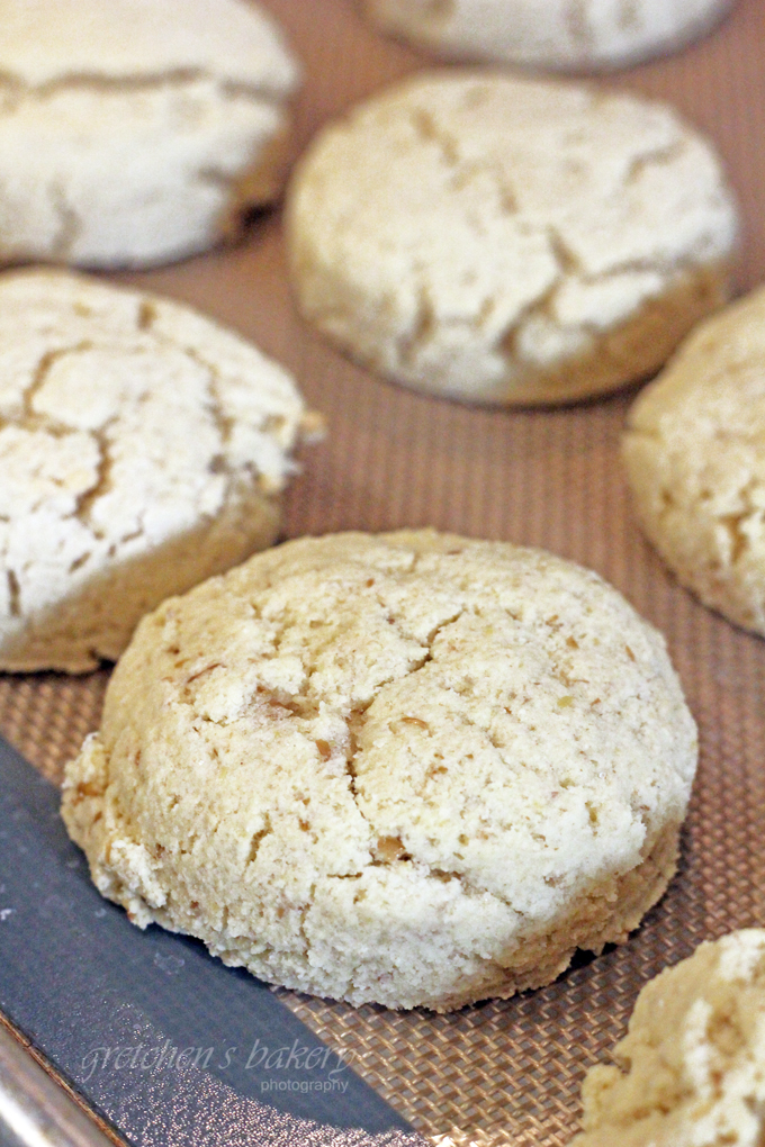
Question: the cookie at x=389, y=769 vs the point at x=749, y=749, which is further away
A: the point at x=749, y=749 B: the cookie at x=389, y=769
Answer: A

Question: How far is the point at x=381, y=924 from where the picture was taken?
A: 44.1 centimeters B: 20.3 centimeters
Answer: B

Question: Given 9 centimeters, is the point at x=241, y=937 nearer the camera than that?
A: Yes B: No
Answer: B

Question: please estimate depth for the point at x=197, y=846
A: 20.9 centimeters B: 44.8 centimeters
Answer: A

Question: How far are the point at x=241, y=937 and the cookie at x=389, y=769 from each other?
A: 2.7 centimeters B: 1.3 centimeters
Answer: A

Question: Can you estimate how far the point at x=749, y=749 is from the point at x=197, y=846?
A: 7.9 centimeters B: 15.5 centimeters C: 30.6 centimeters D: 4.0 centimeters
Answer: A

